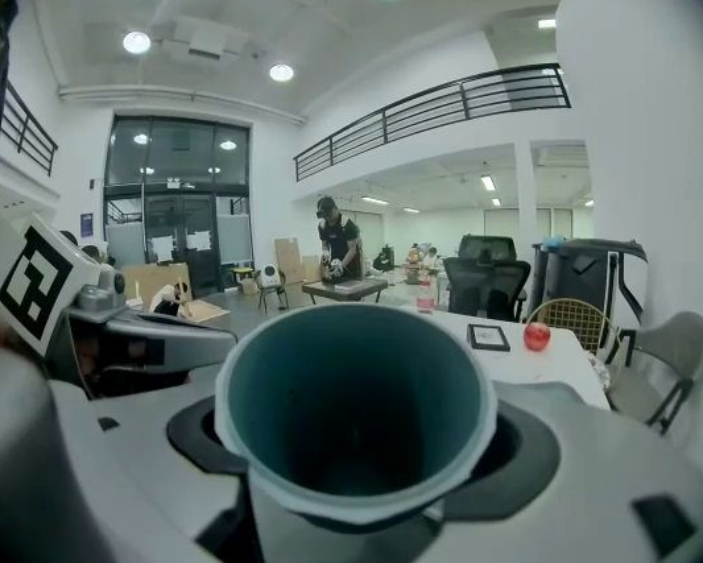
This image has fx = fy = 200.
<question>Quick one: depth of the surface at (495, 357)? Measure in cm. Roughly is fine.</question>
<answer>43 centimeters</answer>
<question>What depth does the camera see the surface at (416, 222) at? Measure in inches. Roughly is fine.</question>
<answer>256 inches</answer>
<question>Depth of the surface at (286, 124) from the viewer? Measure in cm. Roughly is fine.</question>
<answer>484 centimeters</answer>
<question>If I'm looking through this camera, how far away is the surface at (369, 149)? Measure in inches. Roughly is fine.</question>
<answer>134 inches</answer>
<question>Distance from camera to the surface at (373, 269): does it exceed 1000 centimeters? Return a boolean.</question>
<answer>false</answer>
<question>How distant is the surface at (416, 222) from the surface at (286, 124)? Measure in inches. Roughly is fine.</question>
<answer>204 inches</answer>
